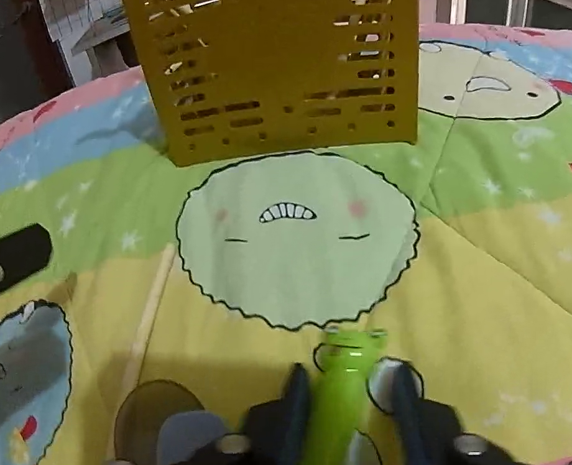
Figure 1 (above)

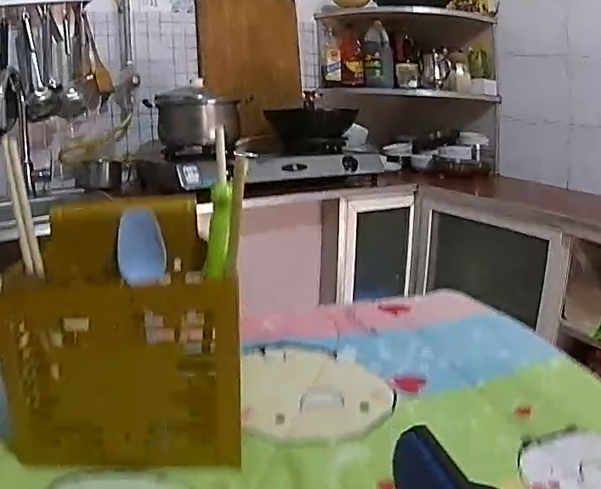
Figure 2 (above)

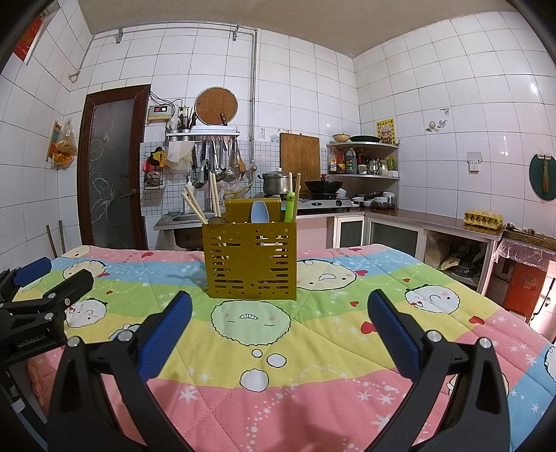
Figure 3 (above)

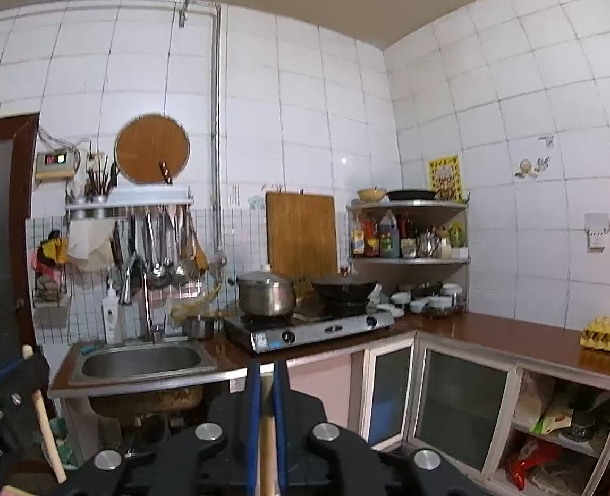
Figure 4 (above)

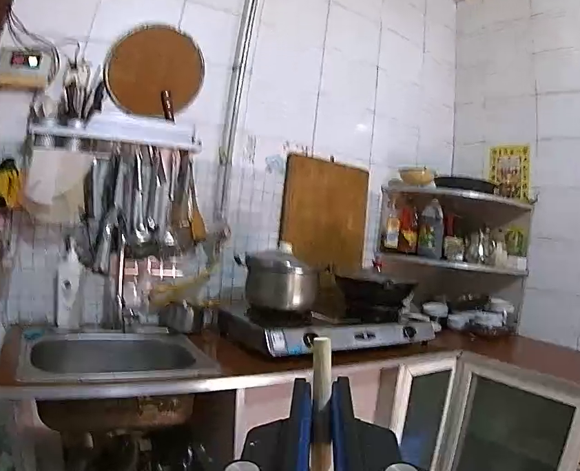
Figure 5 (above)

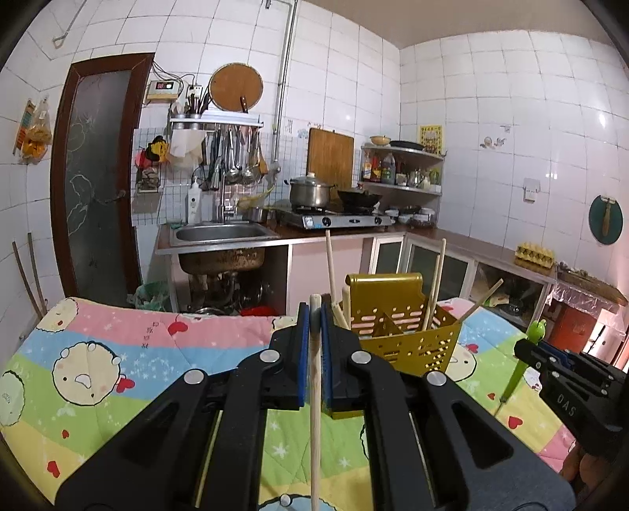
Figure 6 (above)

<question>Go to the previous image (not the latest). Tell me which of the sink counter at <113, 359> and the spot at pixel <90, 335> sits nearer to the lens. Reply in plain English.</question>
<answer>Comparing the sink counter at <113, 359> and the spot at pixel <90, 335>, the smaller distance from the camera belongs to the sink counter at <113, 359>.</answer>
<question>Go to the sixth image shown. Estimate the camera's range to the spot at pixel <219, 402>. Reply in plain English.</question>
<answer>The spot at pixel <219, 402> sits 59 mm from the camera.</answer>
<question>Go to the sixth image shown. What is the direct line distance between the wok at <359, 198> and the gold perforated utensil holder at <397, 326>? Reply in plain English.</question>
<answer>A straight line from the wok at <359, 198> to the gold perforated utensil holder at <397, 326> would be 1337 mm long.</answer>
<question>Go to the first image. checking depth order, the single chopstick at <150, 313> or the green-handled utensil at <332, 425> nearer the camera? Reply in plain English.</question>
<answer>Of the single chopstick at <150, 313> and the green-handled utensil at <332, 425>, the camera is closer to the green-handled utensil.</answer>
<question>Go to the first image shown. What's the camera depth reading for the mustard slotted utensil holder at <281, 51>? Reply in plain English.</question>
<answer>Looking through the camera, the mustard slotted utensil holder at <281, 51> is about 185 mm away.</answer>
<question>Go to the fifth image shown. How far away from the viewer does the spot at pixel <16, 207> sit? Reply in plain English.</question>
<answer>Along the camera's viewing axis, the spot at pixel <16, 207> is 1133 mm out.</answer>
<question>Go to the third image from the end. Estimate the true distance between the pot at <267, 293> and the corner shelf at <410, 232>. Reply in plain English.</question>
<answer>Going straight from the pot at <267, 293> to the corner shelf at <410, 232> covers 1052 mm.</answer>
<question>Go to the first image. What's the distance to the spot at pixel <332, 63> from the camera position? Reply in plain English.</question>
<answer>The depth of the spot at pixel <332, 63> is 187 mm.</answer>
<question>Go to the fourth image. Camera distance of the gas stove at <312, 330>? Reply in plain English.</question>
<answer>The gas stove at <312, 330> lies at roughly 1251 mm from the camera.</answer>
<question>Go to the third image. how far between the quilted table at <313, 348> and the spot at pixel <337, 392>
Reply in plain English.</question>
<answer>distance from the quilted table at <313, 348> to the spot at pixel <337, 392> is roughly 72 mm</answer>
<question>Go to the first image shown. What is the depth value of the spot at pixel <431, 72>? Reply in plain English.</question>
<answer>The distance between the camera and the spot at pixel <431, 72> comes out to 265 mm.</answer>
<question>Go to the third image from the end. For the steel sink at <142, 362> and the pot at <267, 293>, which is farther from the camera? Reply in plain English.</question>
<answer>For the steel sink at <142, 362> versus the pot at <267, 293>, the deeper object is the pot.</answer>
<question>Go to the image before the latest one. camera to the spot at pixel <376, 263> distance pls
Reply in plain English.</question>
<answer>Looking through the camera, the spot at pixel <376, 263> is about 1944 mm away.</answer>
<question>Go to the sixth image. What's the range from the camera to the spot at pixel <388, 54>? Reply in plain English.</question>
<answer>The depth of the spot at pixel <388, 54> is 1840 mm.</answer>
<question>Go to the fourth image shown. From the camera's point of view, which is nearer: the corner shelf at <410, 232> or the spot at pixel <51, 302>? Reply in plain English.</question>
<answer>Measured from the camera, the closer of the corner shelf at <410, 232> and the spot at pixel <51, 302> is the spot at pixel <51, 302>.</answer>
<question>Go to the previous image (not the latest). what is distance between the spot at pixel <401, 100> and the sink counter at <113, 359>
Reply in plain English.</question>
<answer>The estimated distance from the sink counter at <113, 359> to the spot at pixel <401, 100> is 1782 mm.</answer>
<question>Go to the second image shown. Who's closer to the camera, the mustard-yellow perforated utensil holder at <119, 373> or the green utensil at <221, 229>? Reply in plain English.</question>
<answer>Weighing the mustard-yellow perforated utensil holder at <119, 373> against the green utensil at <221, 229> for camera distance, the nearer is the mustard-yellow perforated utensil holder.</answer>
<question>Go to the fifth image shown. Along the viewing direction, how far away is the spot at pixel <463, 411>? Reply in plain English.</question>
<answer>The spot at pixel <463, 411> has a depth from the camera of 1413 mm.</answer>
